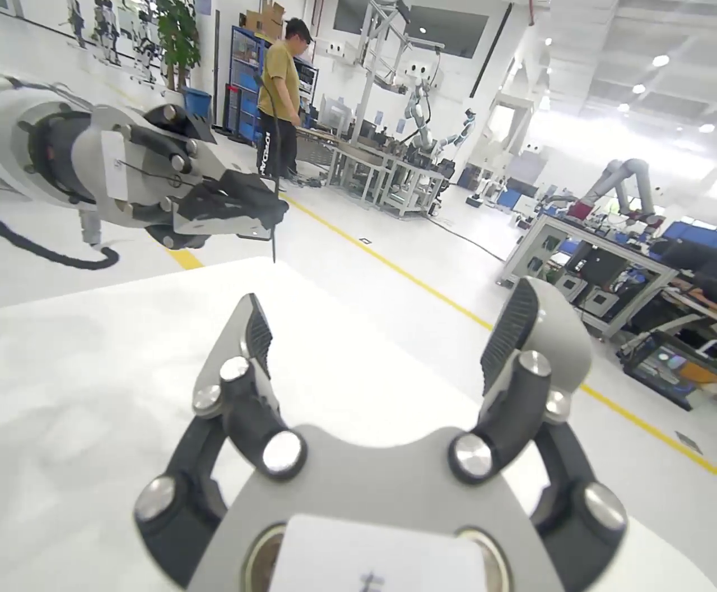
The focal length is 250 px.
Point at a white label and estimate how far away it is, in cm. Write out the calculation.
Position in the image: (325, 554)
Edge pixels: (279, 553), (481, 553)
Apparent size = 481 − 279 = 202 px
Actual size ≈ 3.3 cm
Distance = focal length × actual size / apparent size = 250 × 3.3 / 202 = 4.1 cm
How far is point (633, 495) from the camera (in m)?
1.191
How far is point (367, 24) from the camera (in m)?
3.355
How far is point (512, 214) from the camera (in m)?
5.960
